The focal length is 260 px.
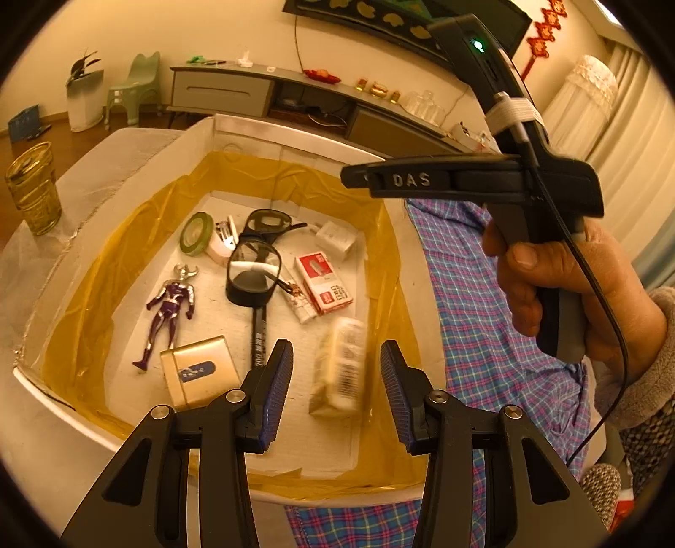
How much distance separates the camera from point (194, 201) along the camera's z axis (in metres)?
0.258

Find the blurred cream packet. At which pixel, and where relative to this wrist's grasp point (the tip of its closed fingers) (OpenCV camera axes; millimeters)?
[340, 365], offset (5, 26, 46)

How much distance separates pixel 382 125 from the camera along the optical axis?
1225 mm

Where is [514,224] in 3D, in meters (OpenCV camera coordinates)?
(0.087, -0.026, 0.102)

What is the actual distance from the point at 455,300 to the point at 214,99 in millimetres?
1522

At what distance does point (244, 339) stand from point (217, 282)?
0.068m

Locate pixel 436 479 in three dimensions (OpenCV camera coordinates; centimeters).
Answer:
(2.4, 4.7, 4.4)

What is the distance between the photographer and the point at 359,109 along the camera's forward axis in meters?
1.168

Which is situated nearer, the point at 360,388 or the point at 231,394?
the point at 231,394

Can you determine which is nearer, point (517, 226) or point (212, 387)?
point (517, 226)

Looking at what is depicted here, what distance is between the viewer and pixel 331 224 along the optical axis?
1.086ft

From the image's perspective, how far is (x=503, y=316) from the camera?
13.87 inches

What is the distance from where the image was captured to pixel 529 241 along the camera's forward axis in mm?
99

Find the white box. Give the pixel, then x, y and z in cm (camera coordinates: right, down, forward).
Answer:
(249, 135), at (-9.3, -15.7, 24.3)

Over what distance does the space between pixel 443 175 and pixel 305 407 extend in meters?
0.196

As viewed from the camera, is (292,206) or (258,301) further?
(292,206)

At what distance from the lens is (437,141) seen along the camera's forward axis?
128.3 centimetres

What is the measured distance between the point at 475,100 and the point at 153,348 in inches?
81.80

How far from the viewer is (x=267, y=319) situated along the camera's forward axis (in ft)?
0.784
